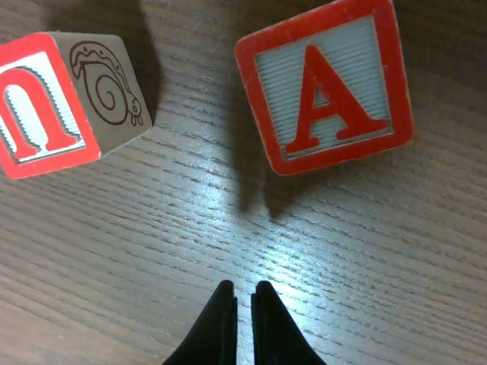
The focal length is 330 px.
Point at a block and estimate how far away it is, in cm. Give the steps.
Location: (322, 62)
Edges: (252, 106), (403, 63)
Size in the image = √((403 - 252)² + (106 - 63)²) = 157 px
True size ≈ 3.0 cm
Depth = focal length × true size / size in the image = 330 × 3.0 / 157 = 6.3 cm
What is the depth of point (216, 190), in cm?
11.2
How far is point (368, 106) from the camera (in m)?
0.064
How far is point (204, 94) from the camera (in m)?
0.100
